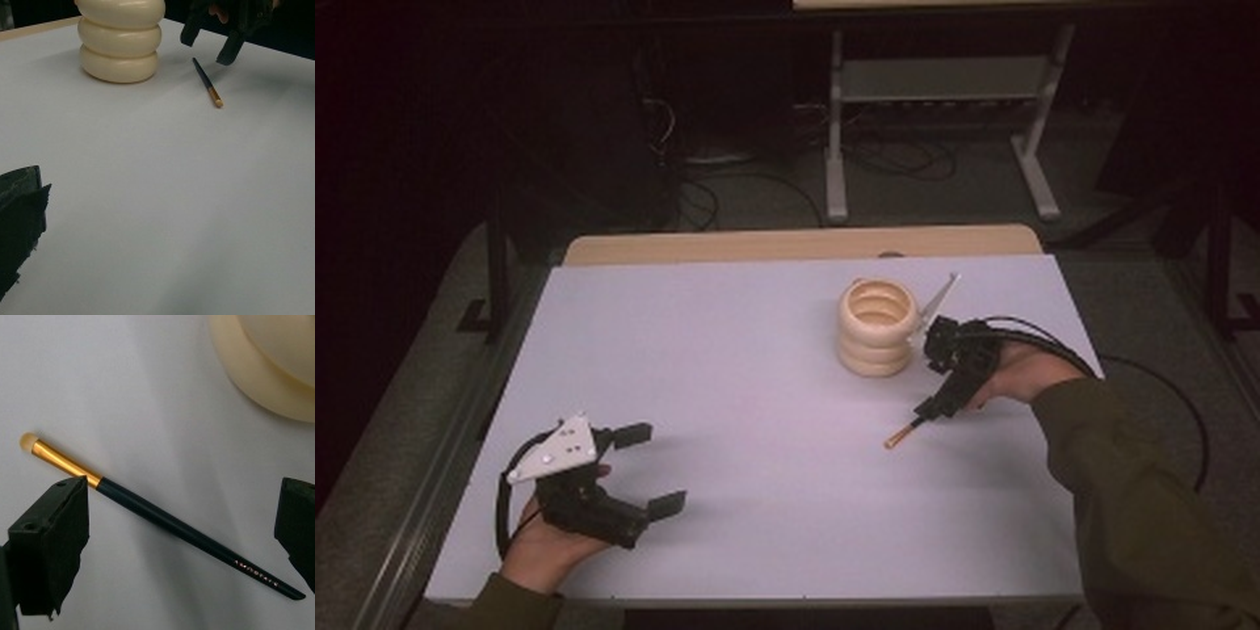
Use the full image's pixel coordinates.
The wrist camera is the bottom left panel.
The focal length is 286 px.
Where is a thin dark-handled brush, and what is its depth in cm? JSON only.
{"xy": [159, 514], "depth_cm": 13.5}
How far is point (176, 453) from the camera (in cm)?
13.9
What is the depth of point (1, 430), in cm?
14.1
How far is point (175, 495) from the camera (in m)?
0.138
